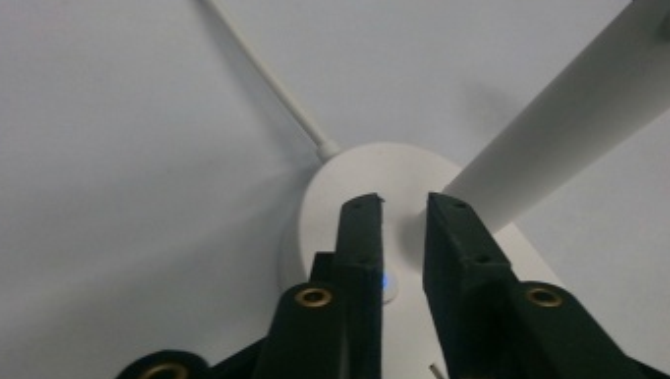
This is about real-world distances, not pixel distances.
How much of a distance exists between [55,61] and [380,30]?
178mm

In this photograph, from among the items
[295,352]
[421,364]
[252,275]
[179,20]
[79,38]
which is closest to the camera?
[295,352]

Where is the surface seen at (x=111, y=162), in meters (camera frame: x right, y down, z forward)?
(-0.085, -0.010, 0.169)

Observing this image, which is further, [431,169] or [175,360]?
[431,169]

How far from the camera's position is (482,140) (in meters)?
0.26

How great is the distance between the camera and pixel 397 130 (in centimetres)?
23.4

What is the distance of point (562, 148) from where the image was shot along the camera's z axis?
0.10 m

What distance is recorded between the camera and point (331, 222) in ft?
0.50

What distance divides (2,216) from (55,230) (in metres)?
0.02

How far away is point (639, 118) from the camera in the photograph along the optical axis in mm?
87

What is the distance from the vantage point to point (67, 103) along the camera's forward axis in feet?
0.58

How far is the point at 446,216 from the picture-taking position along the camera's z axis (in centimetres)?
9.1

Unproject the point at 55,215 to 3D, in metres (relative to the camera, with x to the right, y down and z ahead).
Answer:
(-0.096, 0.009, 0.153)

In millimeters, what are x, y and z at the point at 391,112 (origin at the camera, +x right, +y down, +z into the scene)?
(32, -43, 239)

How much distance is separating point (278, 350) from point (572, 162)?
0.271 feet

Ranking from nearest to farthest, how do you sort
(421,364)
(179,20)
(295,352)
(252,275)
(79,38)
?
(295,352) → (421,364) → (252,275) → (79,38) → (179,20)

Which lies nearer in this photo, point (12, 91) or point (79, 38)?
point (12, 91)

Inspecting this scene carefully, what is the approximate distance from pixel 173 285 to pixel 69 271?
0.03 metres

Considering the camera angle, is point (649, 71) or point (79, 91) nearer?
point (649, 71)

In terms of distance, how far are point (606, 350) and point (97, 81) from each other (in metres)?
0.20

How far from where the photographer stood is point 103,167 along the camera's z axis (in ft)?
0.55

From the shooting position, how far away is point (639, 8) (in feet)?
0.25

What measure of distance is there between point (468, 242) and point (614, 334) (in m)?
0.19
